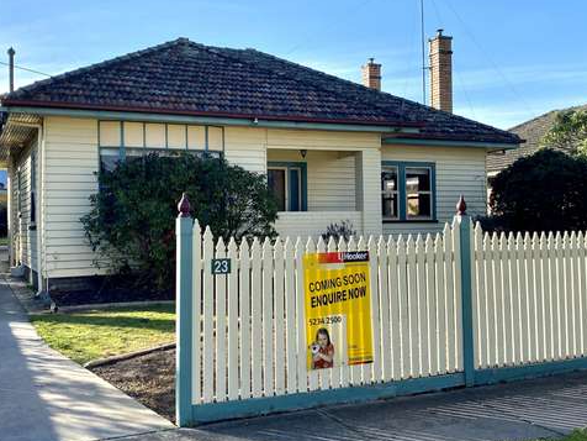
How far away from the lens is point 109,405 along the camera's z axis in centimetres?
626

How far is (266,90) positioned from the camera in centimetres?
1644

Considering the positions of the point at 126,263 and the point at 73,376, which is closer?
the point at 73,376

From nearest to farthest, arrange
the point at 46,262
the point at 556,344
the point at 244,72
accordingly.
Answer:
1. the point at 556,344
2. the point at 46,262
3. the point at 244,72

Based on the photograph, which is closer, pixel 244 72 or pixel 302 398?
pixel 302 398

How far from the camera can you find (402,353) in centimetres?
646

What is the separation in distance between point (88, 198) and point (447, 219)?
10.3 metres

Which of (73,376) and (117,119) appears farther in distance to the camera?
(117,119)

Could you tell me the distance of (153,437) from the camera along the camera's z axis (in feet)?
17.6

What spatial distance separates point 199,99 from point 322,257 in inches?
381

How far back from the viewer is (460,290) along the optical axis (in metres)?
6.75

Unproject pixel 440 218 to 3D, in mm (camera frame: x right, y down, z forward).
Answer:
(4292, -75, 19577)

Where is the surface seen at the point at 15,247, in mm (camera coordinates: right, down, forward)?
(-8906, 860, 22023)

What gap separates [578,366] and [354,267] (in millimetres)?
3129

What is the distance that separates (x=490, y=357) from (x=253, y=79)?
1149cm

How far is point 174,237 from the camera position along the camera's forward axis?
43.2ft

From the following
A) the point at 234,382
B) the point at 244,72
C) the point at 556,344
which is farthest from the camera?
the point at 244,72

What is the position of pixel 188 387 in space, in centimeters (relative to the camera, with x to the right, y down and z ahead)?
(-86, 136, 561)

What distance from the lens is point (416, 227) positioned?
19173 millimetres

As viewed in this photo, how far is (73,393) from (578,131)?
21.6 m

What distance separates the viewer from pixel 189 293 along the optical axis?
5.58 metres

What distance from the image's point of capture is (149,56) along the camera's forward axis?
54.2 feet

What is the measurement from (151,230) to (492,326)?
25.2 feet
